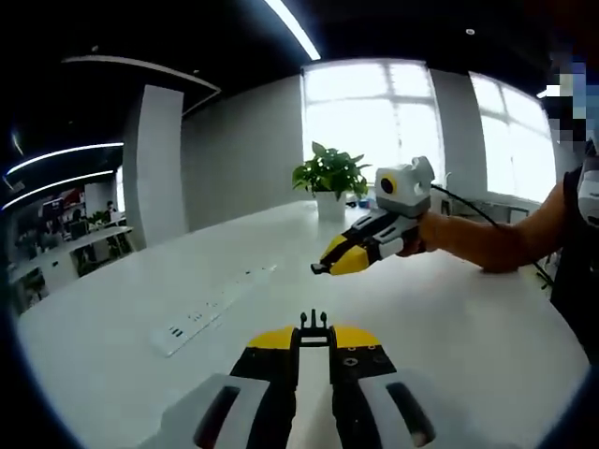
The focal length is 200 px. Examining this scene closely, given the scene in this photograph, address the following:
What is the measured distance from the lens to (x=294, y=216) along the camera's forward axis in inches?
40.16

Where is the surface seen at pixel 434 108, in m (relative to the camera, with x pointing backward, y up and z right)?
(-1.681, 1.555, 1.542)

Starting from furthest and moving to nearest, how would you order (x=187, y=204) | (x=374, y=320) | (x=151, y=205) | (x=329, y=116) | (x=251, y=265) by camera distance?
(x=187, y=204)
(x=329, y=116)
(x=151, y=205)
(x=251, y=265)
(x=374, y=320)

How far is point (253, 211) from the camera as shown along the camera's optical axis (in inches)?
104.78

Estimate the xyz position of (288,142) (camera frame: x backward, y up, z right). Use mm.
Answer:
(-2280, 1154, -249)

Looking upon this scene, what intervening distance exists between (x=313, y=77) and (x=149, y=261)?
2.79m

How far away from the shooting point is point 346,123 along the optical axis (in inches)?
83.75

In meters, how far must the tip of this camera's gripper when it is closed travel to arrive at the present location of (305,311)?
0.16

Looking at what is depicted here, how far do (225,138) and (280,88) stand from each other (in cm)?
109.1

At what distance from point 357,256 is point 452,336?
166 mm

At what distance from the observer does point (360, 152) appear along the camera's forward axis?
2167mm

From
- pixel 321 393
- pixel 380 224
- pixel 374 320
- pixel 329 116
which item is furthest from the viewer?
pixel 329 116

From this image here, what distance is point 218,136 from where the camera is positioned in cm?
252.2

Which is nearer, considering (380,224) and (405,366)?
(405,366)

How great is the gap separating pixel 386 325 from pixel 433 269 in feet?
0.69

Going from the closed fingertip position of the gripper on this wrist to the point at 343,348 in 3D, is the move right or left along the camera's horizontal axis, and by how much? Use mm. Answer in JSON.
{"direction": "right", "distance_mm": 19}

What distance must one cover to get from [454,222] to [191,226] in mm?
3719

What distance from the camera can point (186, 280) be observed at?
36.0cm

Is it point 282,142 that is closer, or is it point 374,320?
point 374,320

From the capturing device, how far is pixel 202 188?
2.85m

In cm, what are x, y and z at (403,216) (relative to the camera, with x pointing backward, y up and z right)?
(-25.4, 2.6, 13.3)

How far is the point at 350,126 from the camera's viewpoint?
2122 mm

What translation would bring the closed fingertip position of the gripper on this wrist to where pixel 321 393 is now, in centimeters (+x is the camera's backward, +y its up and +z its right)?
(-1.4, -9.4, 1.4)

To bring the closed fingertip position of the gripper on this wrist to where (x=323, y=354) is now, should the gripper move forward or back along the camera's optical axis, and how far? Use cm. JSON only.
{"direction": "forward", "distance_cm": 6.3}

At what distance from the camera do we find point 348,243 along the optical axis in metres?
0.27

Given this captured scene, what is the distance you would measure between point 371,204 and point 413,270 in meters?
0.91

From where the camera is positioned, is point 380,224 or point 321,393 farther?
point 380,224
